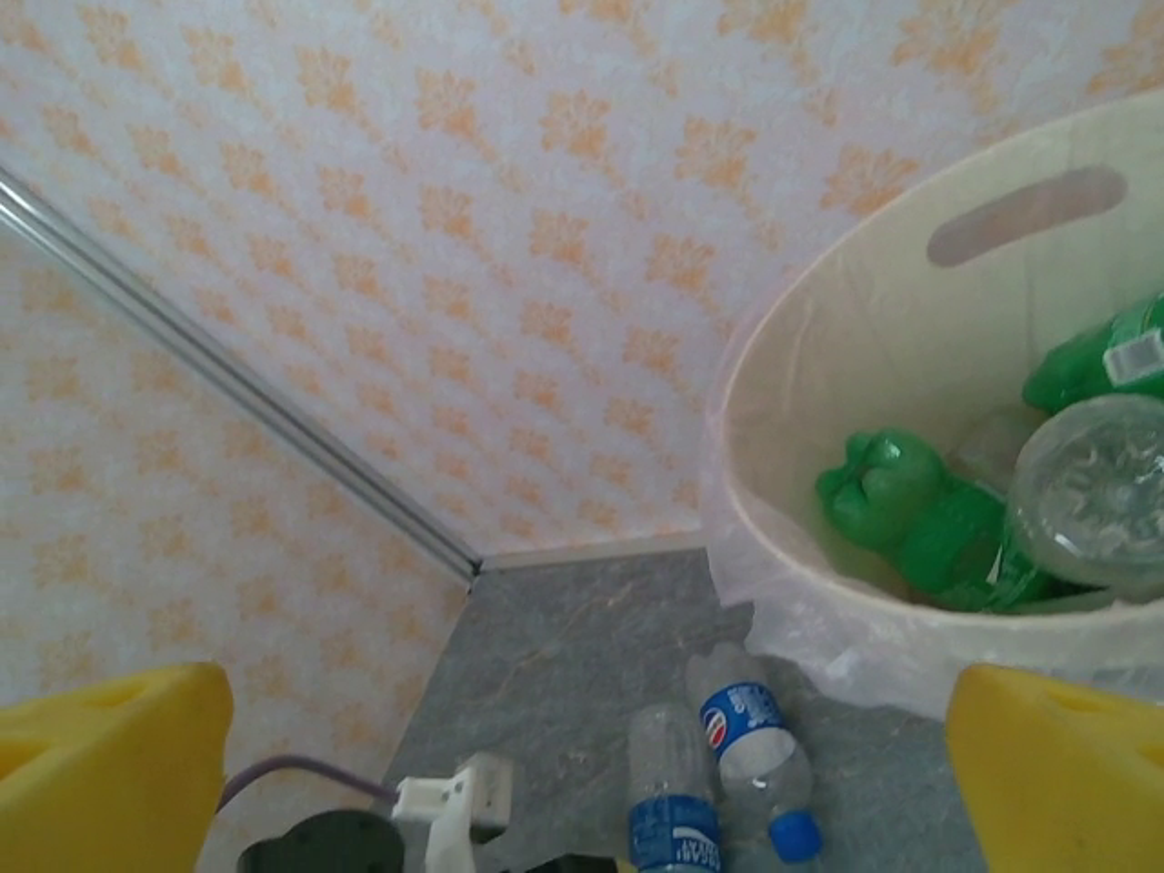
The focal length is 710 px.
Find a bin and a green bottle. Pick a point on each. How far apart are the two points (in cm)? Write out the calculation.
Bin: at (915, 328), depth ≈ 40.3 cm
Green bottle: at (895, 501), depth ≈ 34.2 cm
Difference across the image ≈ 10.0 cm
Depth difference = 40.3 - 34.2 = 6.1 cm
Straight-line distance = √(difference across the image² + depth difference²) = √(10.0² + 6.1²) = 11.7 cm
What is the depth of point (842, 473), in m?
0.366
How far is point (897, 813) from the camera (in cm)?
45.6
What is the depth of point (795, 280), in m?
0.378
